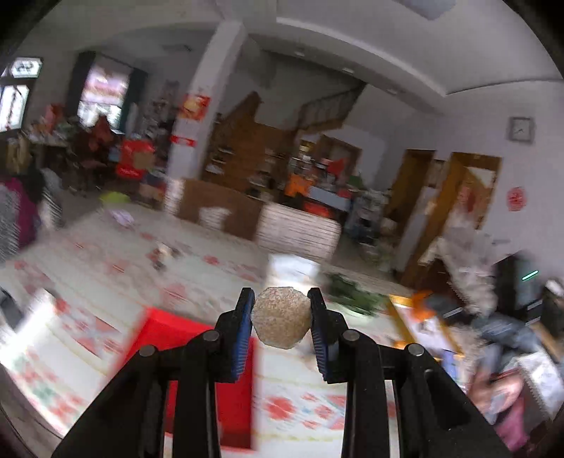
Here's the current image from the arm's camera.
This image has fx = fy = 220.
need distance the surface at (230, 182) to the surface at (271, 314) 367.7 cm
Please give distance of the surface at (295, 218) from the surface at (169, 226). 61.0 cm
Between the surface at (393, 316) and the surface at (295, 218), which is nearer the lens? the surface at (393, 316)
